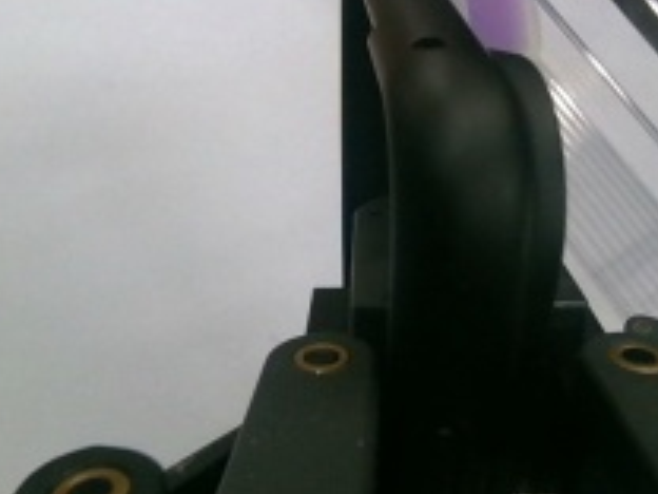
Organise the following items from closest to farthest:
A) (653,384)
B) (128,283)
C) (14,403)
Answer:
(653,384), (14,403), (128,283)

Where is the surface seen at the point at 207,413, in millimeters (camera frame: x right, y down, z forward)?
(-38, 52, 219)

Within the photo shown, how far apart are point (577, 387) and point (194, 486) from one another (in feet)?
0.14

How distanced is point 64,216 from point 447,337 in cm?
19.2

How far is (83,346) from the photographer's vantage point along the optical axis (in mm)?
215

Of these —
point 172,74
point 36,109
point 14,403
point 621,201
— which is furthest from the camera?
point 621,201

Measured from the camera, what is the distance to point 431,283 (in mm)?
70

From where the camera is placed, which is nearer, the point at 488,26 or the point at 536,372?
the point at 536,372

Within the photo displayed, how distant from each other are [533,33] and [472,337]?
362 mm

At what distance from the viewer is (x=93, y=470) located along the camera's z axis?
0.06m

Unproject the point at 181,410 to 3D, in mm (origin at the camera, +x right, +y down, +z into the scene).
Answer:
(-45, 51, 217)

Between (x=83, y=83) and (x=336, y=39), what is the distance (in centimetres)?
13.1

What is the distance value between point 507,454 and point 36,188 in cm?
20.0

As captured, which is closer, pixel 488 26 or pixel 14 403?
pixel 14 403

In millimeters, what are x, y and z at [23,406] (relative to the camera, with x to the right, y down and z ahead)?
(-86, 45, 199)

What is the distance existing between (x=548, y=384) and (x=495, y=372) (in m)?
0.01

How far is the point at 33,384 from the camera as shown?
0.667 ft

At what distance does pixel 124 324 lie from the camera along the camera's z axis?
0.733 ft

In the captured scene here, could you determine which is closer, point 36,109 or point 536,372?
point 536,372

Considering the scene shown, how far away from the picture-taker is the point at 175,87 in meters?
0.28

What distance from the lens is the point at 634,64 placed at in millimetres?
458

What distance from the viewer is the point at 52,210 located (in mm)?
234

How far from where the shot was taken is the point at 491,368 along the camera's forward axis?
73 mm
